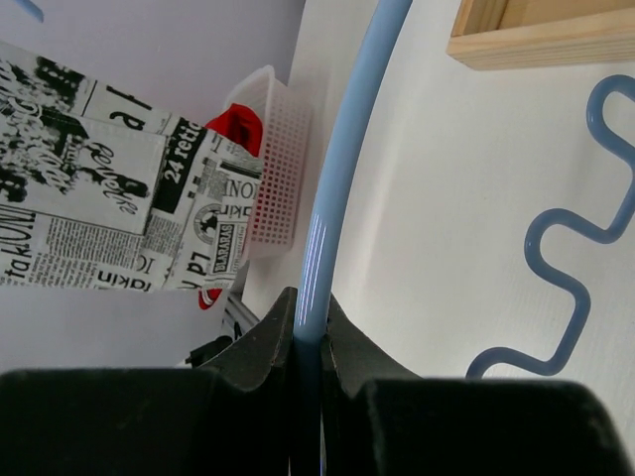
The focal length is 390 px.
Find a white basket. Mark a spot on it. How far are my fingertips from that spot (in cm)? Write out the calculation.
Where the fingertips would meet: pixel (307, 294), depth: about 14.9 cm
White basket: pixel (283, 111), depth: about 64.8 cm
Ahead = object depth - fingertip depth = 64.8 - 14.9 = 49.9 cm
Right of the fingertips: about -5.3 cm
Down from the fingertips: about -23.7 cm
Total distance = sqrt(ahead^2 + right^2 + down^2) = sqrt(49.9^2 + (-5.3)^2 + (-23.7)^2) = 55.5 cm
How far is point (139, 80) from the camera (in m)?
0.754
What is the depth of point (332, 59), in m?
0.676
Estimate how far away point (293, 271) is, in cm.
69.8
